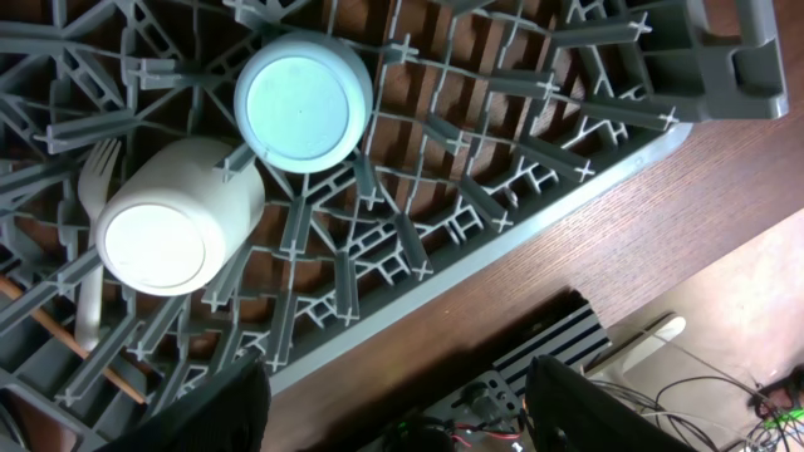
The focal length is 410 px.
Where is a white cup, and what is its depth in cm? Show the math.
Pixel: (180, 217)
Edges: (133, 175), (227, 258)
Size in the image = √((227 − 133)² + (258 − 175)²) = 125 px
Physical size ≈ 6.2 cm
Distance = focal length × physical size / size in the image = 410 × 6.2 / 125 = 20.3 cm
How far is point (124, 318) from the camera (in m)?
0.296
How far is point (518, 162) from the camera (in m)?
0.304
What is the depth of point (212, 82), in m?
0.252
